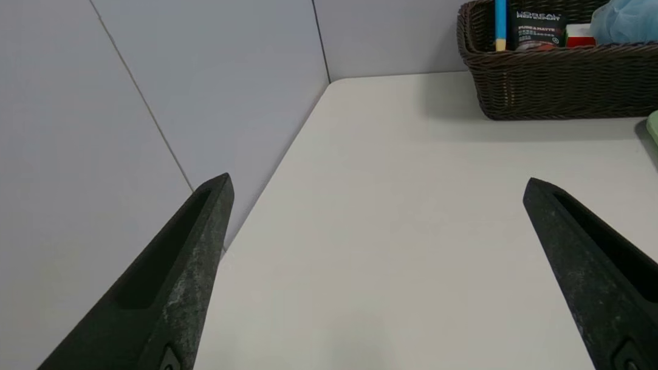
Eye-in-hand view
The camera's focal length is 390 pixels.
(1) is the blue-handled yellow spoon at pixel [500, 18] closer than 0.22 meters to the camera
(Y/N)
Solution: N
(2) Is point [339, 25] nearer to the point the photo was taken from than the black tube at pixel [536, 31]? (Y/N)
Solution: N
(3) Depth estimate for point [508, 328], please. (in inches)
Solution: 10.9 inches
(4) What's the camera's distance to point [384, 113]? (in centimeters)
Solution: 56.3 centimeters
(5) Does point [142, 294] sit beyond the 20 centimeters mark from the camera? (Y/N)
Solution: N
